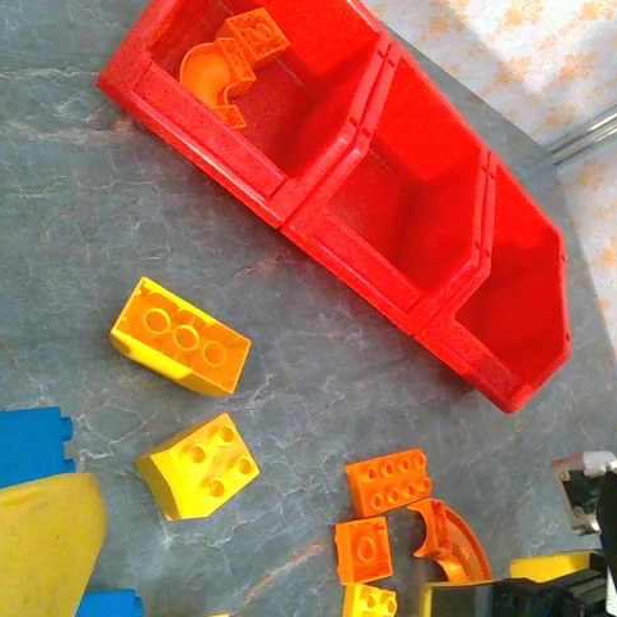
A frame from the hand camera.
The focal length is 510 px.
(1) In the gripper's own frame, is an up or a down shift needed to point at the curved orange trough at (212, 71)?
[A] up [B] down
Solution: [A] up
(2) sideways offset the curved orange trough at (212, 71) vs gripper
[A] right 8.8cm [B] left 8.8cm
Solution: [B] left 8.8cm
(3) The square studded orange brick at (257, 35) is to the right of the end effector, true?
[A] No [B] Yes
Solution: [A] No
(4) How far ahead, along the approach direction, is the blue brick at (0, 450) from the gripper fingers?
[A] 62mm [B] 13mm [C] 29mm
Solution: [A] 62mm
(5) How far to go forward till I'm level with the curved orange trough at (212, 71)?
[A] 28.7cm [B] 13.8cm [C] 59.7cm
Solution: [A] 28.7cm
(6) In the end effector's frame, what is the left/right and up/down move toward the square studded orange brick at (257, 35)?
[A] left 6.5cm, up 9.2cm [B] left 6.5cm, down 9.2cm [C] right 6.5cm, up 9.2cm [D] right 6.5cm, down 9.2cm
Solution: [A] left 6.5cm, up 9.2cm
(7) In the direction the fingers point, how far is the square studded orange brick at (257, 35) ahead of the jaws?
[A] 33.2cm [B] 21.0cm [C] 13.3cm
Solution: [A] 33.2cm
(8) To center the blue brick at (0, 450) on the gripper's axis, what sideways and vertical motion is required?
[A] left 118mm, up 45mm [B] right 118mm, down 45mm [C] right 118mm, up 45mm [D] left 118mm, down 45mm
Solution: [D] left 118mm, down 45mm
